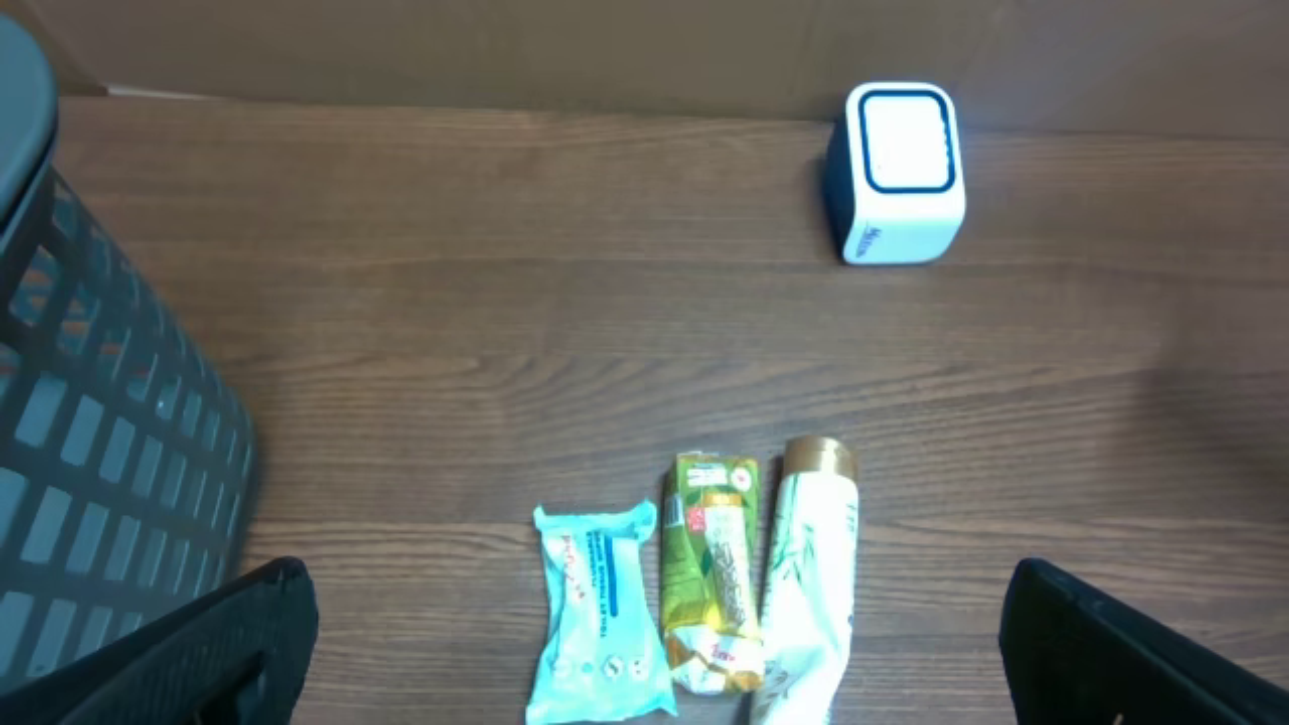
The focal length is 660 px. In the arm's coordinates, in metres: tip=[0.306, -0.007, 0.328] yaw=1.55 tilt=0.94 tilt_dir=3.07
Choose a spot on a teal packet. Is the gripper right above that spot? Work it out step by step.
Teal packet: at (601, 683)
Where the gripper would land: (601, 675)
Error right in the image ≈ 0.000 m
Error up in the image ≈ -0.004 m
Image right, in the arm's axes = (cos(yaw), sin(yaw)) = (cos(1.55), sin(1.55)) = (0.021, 1.000)
Image up, in the arm's axes = (-sin(yaw), cos(yaw)) = (-1.000, 0.021)
Move = error right × image right + error up × image up = 0.000 × (0.021, 1.000) + (-0.004) × (-1.000, 0.021) = (0.004, 0.000) m
Target = tip + move = (0.306, -0.007) + (0.004, 0.000) = (0.310, -0.007) m
Distance to move = √(0.004² + 0.000²) = 0.004 m
Lined up (within 0.02 m)? 0.004 < 0.02, so yes
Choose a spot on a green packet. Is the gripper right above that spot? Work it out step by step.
Green packet: at (713, 484)
Where the gripper would land: (601, 675)
Error right in the image ≈ 0.064 m
Error up in the image ≈ 0.106 m
Image right, in the arm's axes = (cos(yaw), sin(yaw)) = (cos(1.55), sin(1.55)) = (0.021, 1.000)
Image up, in the arm's axes = (-sin(yaw), cos(yaw)) = (-1.000, 0.021)
Move = error right × image right + error up × image up = 0.064 × (0.021, 1.000) + 0.106 × (-1.000, 0.021) = (-0.105, 0.066) m
Target = tip + move = (0.306, -0.007) + (-0.105, 0.066) = (0.201, 0.059) m
Distance to move = √((-0.105)² + 0.066²) = 0.124 m
Lined up (within 0.02 m)? 0.124 ≥ 0.02, so no
